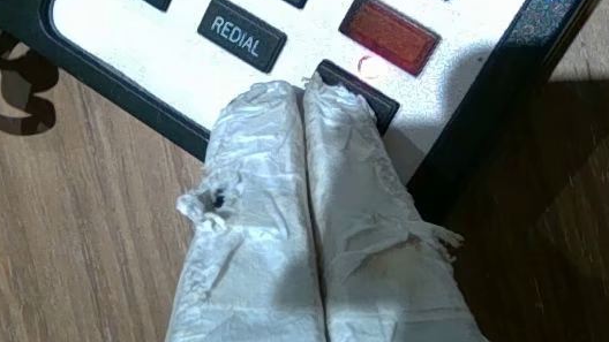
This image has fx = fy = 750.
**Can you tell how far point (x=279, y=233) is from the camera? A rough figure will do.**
About 9 centimeters.

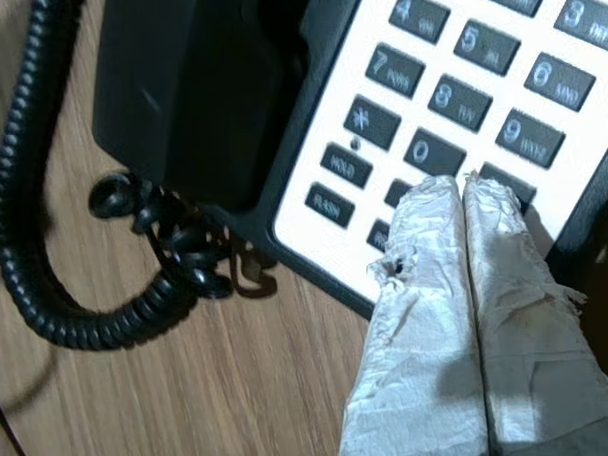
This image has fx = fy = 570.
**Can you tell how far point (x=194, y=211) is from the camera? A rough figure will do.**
About 19 centimeters.

